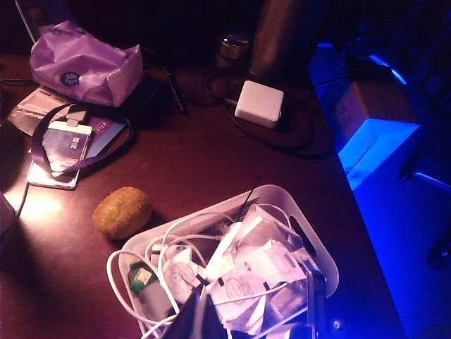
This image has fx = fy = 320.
> What lateral offset do the fingertips have to make up to be aligned with the kiwi seen at (122, 212) (centimetres)? No need to be exact. Count right as positive.
-13
> How far is the kiwi seen at (122, 212) in front of your fingers, counting only the direction they point (centimetres)? No need to be exact.
26
